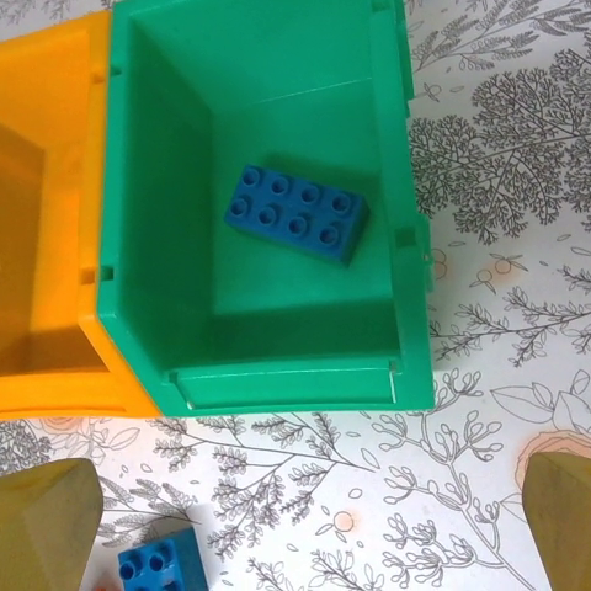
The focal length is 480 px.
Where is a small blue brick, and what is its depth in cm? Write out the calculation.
Location: (296, 212)
Opposite edges: (234, 192), (360, 232)
Size in pixels = sqrt((360 - 234)**2 + (232 - 192)**2) = 132 px
Real size ~ 6.5 cm
Depth = focal length * real size / size in pixels = 480 * 6.5 / 132 = 23.6 cm
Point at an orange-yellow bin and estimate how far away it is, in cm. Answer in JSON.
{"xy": [9, 339], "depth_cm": 26.9}
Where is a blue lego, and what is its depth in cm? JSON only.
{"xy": [164, 565], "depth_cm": 21.5}
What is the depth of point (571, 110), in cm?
22.2
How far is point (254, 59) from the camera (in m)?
0.232
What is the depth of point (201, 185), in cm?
25.2
